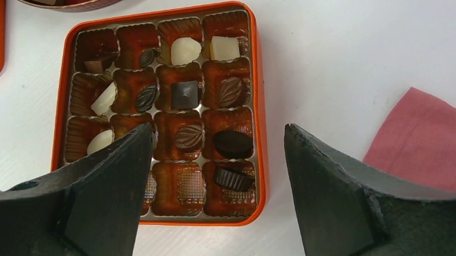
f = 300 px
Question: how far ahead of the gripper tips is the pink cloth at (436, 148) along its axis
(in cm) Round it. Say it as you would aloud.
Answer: four centimetres

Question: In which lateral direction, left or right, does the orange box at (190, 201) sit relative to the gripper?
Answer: left

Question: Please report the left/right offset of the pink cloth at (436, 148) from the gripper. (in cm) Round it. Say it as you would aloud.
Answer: eighteen centimetres right

